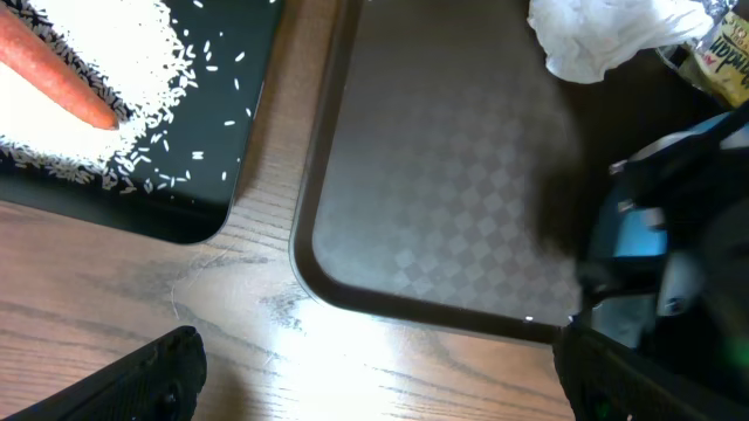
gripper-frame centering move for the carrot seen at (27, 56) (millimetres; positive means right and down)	-194, -57
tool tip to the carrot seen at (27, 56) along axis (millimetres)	155
